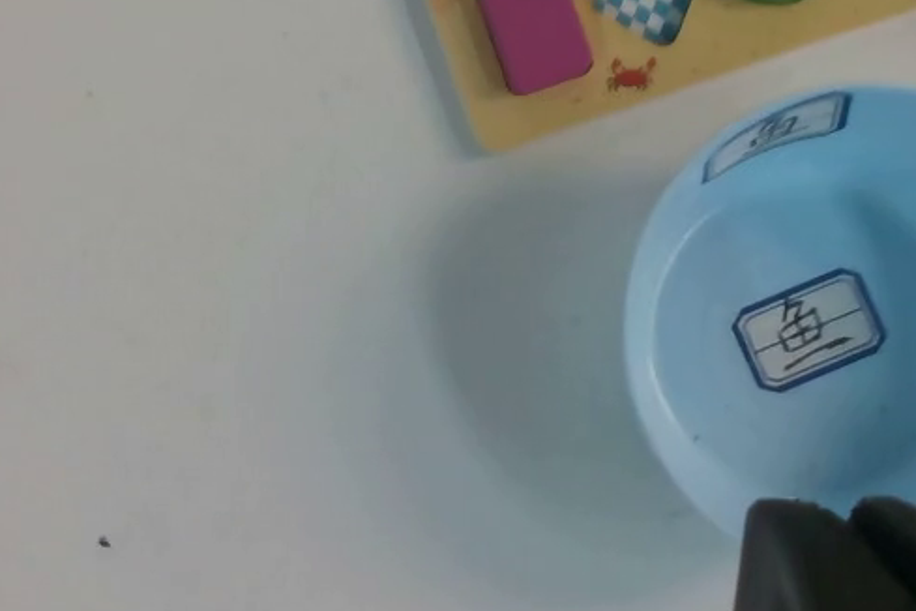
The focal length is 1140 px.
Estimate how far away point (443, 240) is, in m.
0.314
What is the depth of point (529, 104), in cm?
31.5
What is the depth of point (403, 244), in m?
0.314
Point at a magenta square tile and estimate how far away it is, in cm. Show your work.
Position in the image: (534, 23)
Edges: (491, 39), (576, 10)
Size in pixels = sqrt((576 - 491)**2 + (39 - 10)**2) = 90 px
Real size ~ 2.5 cm
Depth = focal length * real size / size in pixels = 1140 * 2.5 / 90 = 31.7 cm
